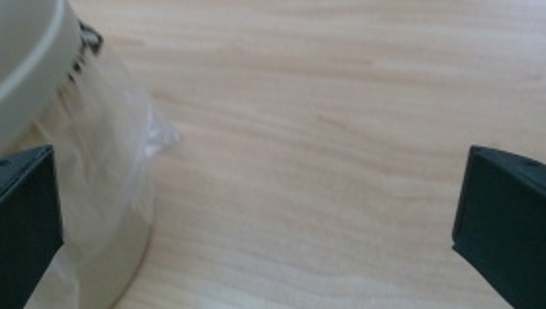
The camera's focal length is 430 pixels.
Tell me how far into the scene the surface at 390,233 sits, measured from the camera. approx. 21.7 centimeters
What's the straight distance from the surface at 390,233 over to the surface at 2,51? approx. 18.3 centimeters
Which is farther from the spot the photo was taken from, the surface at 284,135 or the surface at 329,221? the surface at 284,135
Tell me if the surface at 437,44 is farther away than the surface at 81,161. yes
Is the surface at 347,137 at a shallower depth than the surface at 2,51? no
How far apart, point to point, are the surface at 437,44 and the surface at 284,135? approx. 12.9 centimeters
